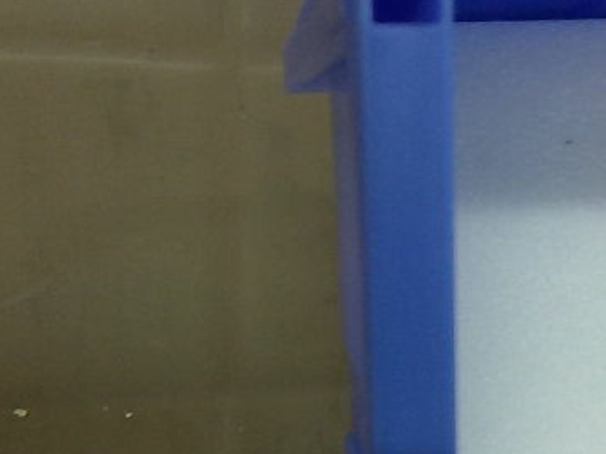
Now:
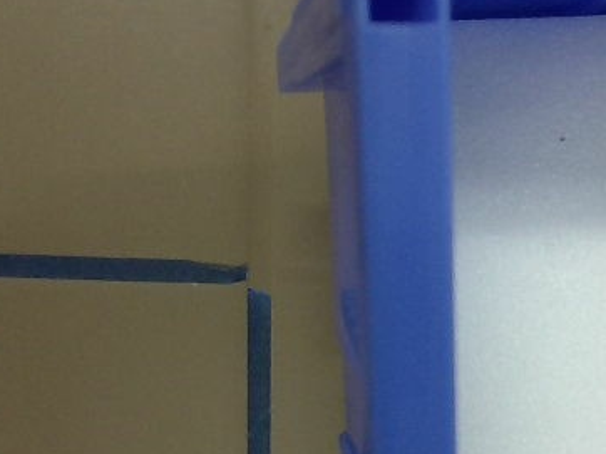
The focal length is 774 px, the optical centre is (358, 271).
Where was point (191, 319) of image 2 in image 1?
out of view
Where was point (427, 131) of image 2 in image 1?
moved
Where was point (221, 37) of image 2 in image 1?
out of view
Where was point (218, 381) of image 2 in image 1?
out of view
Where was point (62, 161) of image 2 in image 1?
out of view
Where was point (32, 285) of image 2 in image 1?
out of view
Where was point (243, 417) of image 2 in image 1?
out of view
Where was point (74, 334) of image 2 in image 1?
out of view
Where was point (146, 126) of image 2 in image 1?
out of view
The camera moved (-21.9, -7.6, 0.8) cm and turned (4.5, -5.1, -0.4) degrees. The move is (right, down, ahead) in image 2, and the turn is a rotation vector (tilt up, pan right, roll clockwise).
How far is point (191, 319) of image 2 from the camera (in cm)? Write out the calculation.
Same point in image 1: out of view, so can't triangulate
Estimated depth ≈ 33.3 cm
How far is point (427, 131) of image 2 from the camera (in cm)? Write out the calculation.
Same point in image 1: it moved, so can't triangulate
Estimated depth ≈ 9.5 cm
